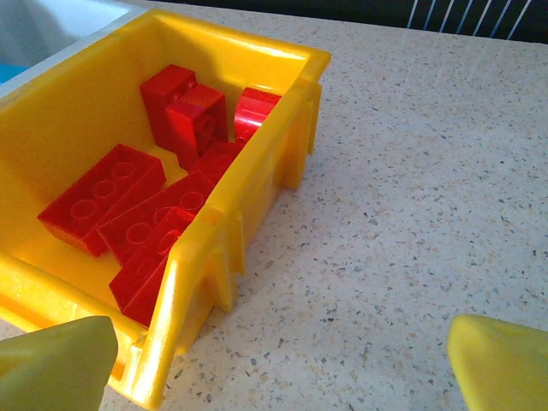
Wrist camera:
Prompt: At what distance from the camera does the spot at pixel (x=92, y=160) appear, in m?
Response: 0.193 m

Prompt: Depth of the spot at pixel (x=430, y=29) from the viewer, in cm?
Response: 38.2 cm

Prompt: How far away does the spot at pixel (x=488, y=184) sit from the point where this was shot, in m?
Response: 0.228 m

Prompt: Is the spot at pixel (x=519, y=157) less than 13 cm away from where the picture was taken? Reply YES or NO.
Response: NO

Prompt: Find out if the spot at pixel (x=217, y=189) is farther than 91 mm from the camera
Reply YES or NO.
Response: YES

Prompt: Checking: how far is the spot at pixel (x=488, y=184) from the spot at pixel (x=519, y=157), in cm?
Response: 4.3 cm

